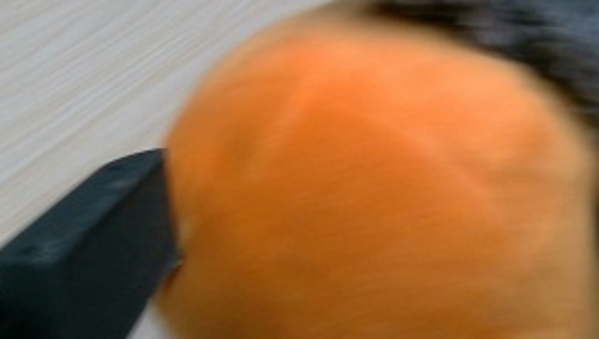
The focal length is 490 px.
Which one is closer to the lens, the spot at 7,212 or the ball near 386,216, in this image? the ball near 386,216
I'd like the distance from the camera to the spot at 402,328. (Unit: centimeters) 8.4 cm
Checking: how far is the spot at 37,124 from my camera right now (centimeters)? 24.6 cm
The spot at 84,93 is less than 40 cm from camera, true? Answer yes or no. yes
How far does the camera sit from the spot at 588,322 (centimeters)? 7.9 cm
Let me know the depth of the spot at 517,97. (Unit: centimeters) 8.9 cm
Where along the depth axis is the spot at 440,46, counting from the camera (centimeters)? 9.7 cm
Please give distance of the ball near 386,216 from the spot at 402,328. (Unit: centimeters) 1.9 cm
